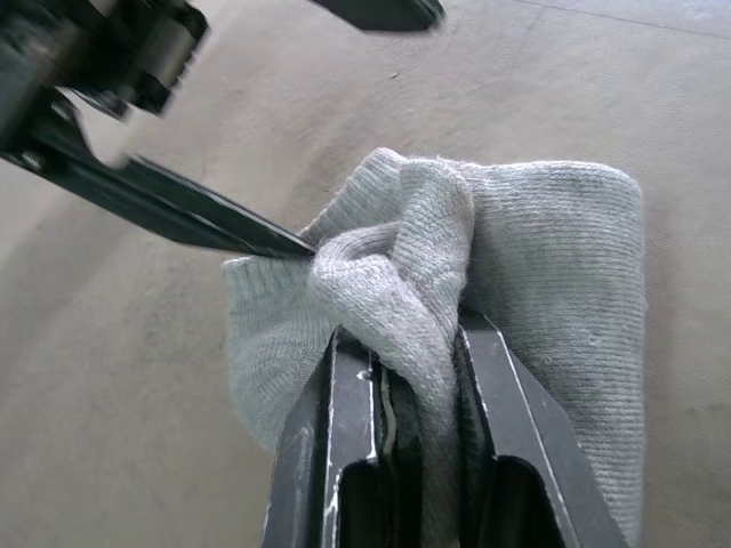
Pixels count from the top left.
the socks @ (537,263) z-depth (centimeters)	9.3
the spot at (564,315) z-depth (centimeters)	9.0
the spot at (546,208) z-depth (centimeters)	9.2
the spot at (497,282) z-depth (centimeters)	9.6
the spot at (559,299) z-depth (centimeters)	9.1
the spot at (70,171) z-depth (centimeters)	10.6
